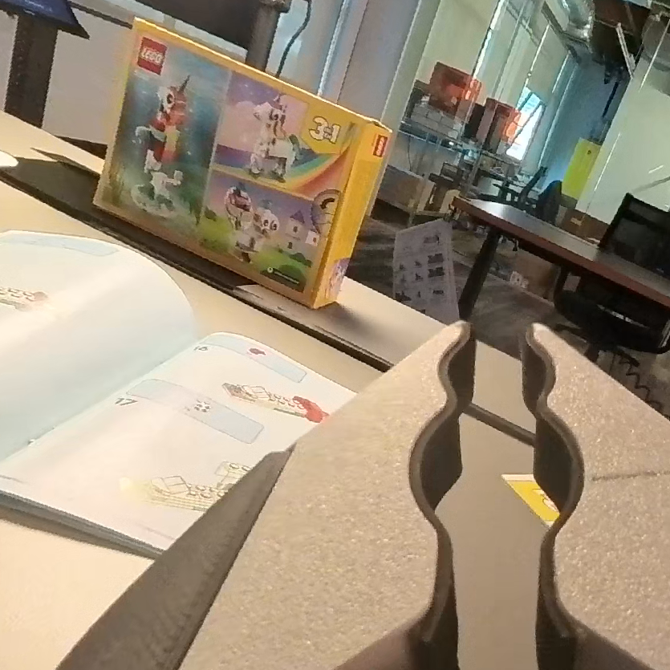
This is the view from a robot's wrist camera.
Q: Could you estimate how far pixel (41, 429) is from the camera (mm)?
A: The camera is 272 mm from pixel (41, 429).
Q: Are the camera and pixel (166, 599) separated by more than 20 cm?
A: no
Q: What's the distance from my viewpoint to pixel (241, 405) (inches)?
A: Depth: 13 in.
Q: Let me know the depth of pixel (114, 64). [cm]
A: That's 377 cm.
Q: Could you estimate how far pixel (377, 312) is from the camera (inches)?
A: Approximately 22 in.
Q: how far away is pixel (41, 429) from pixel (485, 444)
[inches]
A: Roughly 9 in.
